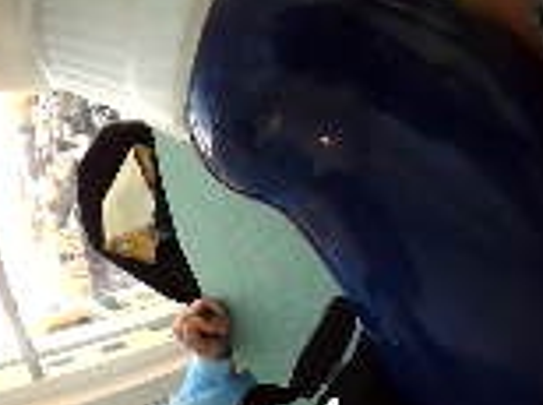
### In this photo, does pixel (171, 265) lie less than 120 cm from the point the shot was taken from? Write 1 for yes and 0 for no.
1

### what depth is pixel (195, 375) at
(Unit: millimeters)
~430 mm

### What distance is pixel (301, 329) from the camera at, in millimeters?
~301 mm

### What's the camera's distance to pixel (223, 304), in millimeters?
~399 mm

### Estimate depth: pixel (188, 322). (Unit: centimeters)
~35.9 cm

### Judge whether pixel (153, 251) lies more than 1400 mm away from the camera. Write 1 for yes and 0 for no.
0

